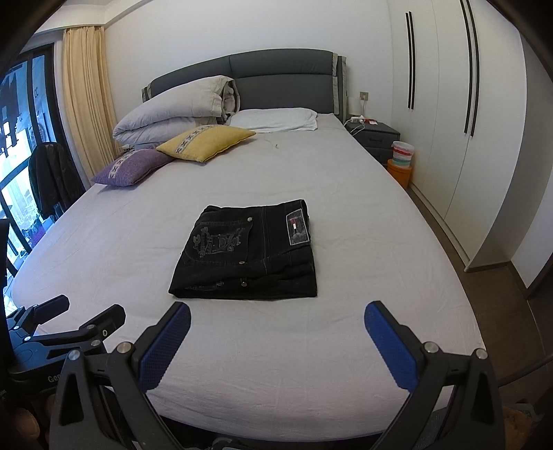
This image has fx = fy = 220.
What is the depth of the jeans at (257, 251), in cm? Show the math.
Actual size ~ 23.8 cm
Endpoints: (180, 256), (311, 248)
Size in the image = sqrt((311 - 180)**2 + (256 - 248)**2) = 131 px
Depth = focal length * actual size / size in the image = 220 * 23.8 / 131 = 40.0 cm
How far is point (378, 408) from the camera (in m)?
0.18
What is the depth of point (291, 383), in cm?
22.6
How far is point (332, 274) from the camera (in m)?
0.36
